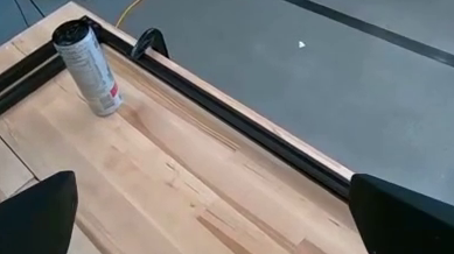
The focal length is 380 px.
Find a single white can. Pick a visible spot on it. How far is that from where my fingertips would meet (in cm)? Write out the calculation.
Where the fingertips would meet: at (223, 187), depth ≈ 10.9 cm
Single white can: at (88, 69), depth ≈ 55.2 cm
Ahead = object depth − fingertip depth = 55.2 − 10.9 = 44.3 cm
Right of the fingertips ≈ -15.5 cm
Down from the fingertips ≈ -9.7 cm
Distance = √(ahead² + right² + down²) = √(44.3² + (-15.5)² + (-9.7)²) = 47.9 cm
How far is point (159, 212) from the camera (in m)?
0.509
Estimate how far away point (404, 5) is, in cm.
197.4
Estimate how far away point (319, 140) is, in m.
1.546
